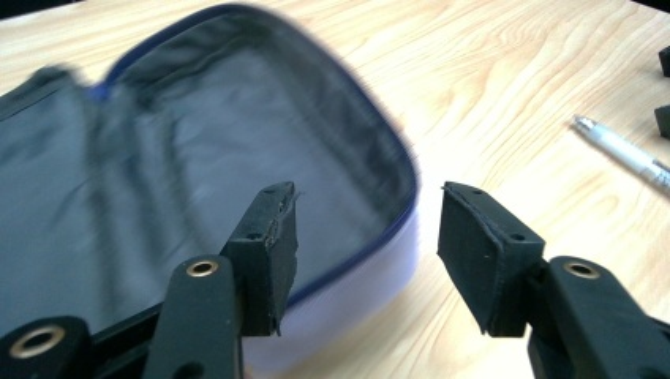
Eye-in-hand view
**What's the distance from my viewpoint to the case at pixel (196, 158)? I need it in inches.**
8.9in

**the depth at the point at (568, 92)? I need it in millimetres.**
265mm

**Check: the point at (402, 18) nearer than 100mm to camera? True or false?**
False

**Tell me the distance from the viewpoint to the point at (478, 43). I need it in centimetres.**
30.8cm

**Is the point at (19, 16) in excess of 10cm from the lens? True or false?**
True

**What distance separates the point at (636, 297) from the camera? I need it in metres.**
0.166m

